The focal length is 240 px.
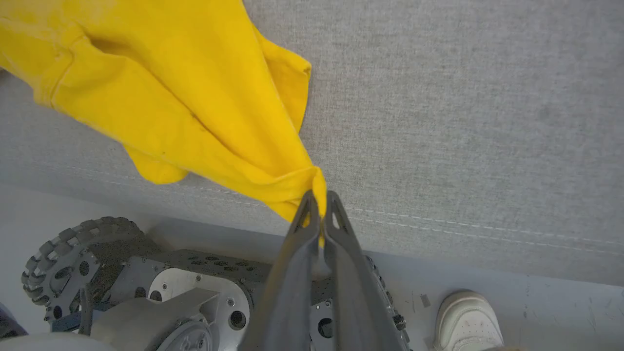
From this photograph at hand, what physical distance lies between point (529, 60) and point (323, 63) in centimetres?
9.6

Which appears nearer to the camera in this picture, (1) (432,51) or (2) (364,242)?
(1) (432,51)

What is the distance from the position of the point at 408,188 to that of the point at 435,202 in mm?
16

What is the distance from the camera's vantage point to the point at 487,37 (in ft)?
0.35

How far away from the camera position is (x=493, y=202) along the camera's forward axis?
4.88 inches

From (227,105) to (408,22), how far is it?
9.8 cm

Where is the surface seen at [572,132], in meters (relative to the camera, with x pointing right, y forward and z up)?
(0.122, 0.108, 0.020)

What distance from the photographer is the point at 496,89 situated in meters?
0.11

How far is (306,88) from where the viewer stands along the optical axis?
0.13 metres

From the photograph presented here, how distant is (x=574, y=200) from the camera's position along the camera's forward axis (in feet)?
0.38

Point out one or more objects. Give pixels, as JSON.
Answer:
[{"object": "pale shoe", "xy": [468, 317]}]

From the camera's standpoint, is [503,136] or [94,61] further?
[94,61]

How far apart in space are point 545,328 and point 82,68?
65.7 cm

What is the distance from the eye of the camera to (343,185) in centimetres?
14.3

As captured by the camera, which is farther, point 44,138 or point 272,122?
point 44,138

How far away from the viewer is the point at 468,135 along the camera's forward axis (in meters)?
0.12

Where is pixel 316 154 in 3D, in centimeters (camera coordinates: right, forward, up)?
(0.3, 14.1, 1.2)

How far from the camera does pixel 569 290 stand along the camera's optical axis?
0.38m
